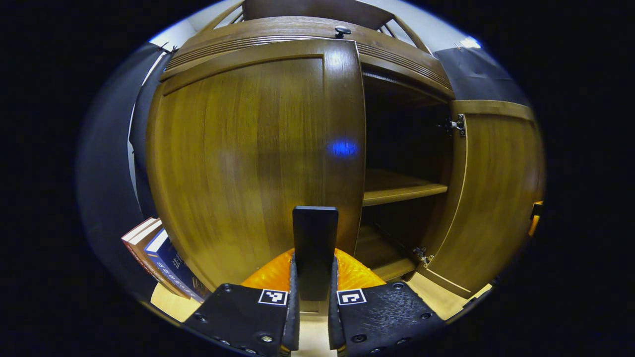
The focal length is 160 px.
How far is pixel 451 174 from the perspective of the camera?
238 millimetres

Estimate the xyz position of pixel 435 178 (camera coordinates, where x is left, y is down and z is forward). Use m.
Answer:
(-0.265, -0.005, 0.281)

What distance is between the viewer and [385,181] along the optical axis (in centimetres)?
29.0

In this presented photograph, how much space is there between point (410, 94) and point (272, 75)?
0.25 m

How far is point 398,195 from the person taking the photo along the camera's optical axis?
210 mm

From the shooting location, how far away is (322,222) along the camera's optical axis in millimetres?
98

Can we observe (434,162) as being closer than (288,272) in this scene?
No

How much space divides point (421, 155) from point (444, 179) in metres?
0.09

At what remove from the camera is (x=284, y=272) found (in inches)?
3.52

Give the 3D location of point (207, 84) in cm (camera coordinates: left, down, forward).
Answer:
(9.7, -9.8, 9.1)

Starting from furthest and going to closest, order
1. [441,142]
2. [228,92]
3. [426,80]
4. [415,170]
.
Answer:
1. [415,170]
2. [441,142]
3. [426,80]
4. [228,92]

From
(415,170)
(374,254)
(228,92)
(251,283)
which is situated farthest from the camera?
(374,254)

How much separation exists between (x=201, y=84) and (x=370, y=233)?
0.62 m

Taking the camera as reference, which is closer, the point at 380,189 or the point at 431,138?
the point at 380,189

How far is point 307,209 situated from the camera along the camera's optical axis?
0.10 m

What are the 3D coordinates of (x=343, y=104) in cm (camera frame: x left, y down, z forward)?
(-2.3, -7.3, 11.9)

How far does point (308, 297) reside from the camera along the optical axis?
10.6 cm

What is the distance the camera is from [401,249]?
39.7cm

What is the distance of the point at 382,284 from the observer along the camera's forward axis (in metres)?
0.07

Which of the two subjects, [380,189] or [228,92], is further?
[380,189]

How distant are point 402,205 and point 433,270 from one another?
243 millimetres

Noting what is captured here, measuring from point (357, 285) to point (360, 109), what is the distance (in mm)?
149

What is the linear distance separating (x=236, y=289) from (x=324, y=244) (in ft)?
0.22
